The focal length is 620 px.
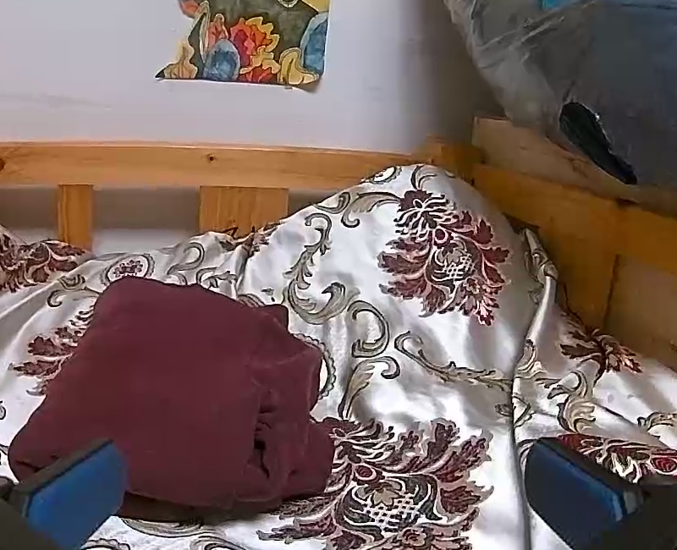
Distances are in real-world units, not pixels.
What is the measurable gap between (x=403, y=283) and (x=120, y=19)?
1.739 ft

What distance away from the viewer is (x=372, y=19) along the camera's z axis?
0.877 meters

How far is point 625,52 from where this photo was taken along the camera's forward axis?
469 mm

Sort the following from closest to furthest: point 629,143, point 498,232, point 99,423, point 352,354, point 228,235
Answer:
point 99,423 → point 629,143 → point 352,354 → point 498,232 → point 228,235

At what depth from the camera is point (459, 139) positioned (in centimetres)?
95.9

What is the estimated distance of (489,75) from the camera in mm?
715

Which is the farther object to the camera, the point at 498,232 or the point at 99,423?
the point at 498,232

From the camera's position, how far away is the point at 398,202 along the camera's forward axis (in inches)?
28.67

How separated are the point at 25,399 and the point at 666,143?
57.2 cm

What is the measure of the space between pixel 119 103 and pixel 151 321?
0.419 metres

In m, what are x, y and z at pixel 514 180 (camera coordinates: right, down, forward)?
(0.224, -0.121, 0.778)

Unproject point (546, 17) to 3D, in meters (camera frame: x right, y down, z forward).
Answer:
(0.214, -0.265, 0.584)

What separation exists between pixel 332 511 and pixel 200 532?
91mm

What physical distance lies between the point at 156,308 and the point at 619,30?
1.563 ft

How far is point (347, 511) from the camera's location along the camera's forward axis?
404mm

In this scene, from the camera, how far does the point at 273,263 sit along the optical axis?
70.8 centimetres

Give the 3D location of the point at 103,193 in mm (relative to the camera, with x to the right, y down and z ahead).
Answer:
(-309, -109, 786)

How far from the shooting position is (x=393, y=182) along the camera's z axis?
757 mm

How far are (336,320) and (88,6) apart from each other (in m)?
0.556

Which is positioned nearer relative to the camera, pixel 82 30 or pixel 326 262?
pixel 326 262

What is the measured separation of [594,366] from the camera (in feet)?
1.694

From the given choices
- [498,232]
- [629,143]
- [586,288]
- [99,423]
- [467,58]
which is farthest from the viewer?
[467,58]

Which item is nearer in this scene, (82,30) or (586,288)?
(586,288)
